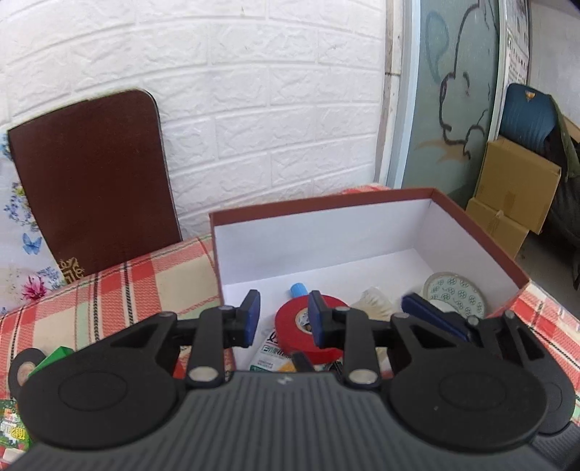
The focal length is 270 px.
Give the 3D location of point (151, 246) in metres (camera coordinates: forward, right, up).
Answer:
(0.362, -0.190, -0.018)

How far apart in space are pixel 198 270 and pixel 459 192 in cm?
113.3

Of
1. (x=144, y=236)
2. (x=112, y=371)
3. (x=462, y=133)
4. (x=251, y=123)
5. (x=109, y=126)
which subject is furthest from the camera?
(x=462, y=133)

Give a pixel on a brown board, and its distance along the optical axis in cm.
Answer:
(91, 181), 27.3 cm

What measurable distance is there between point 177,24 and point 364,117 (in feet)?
1.332

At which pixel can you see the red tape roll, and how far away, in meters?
(295,328), 0.216 meters

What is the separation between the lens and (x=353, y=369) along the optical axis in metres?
0.062

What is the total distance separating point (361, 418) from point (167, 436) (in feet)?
0.130

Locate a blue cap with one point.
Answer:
(298, 289)

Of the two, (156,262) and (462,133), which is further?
(462,133)

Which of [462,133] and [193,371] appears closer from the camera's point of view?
[193,371]

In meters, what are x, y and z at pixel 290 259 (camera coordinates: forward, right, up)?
(0.304, 0.009, -0.030)

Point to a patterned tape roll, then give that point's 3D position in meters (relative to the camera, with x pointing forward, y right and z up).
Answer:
(453, 295), at (0.274, 0.207, -0.075)

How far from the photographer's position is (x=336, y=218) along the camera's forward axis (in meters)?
0.286

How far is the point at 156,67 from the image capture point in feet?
0.890

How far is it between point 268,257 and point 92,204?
238mm

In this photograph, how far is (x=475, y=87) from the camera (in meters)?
0.712

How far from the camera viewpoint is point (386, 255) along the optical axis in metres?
0.347

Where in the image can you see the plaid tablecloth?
[120, 290]

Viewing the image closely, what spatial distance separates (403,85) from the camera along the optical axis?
19.47 inches

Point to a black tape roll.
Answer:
(22,366)

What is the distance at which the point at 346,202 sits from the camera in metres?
0.279

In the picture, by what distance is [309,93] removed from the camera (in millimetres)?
419
